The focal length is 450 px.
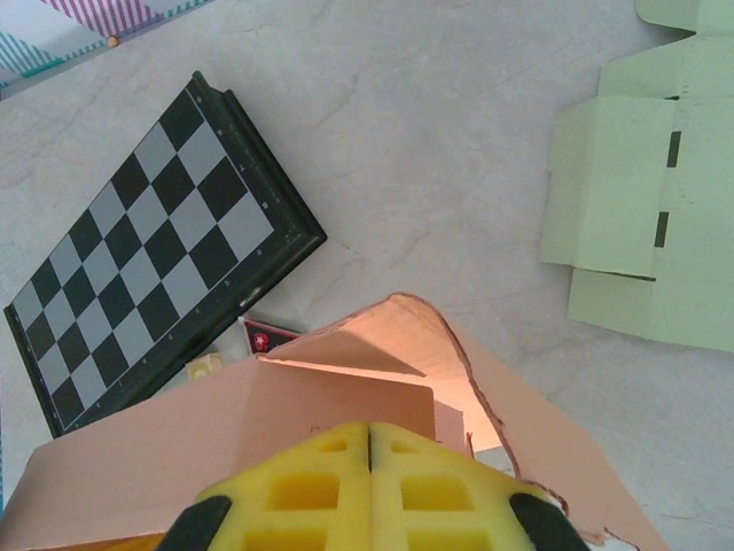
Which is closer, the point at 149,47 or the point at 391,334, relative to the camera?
the point at 391,334

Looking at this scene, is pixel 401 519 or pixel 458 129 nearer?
pixel 401 519

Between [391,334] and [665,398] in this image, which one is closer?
[391,334]

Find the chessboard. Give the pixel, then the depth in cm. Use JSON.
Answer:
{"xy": [149, 241], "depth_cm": 40.1}

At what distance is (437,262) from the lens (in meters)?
0.331

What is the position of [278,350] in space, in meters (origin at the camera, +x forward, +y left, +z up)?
(0.108, 0.020, -0.018)

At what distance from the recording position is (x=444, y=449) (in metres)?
0.077

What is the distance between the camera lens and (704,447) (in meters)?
0.260

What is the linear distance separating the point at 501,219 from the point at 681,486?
0.635ft

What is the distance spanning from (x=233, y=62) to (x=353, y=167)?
0.169 meters

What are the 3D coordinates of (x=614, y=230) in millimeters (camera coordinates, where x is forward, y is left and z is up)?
(254, -144, 27)

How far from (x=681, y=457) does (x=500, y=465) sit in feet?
0.350

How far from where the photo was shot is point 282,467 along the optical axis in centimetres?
7.2

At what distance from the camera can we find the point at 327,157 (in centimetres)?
37.2

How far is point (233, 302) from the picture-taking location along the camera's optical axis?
371mm

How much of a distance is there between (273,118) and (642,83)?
0.279 meters

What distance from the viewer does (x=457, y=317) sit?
1.061 feet

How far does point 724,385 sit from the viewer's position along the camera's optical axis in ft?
0.842
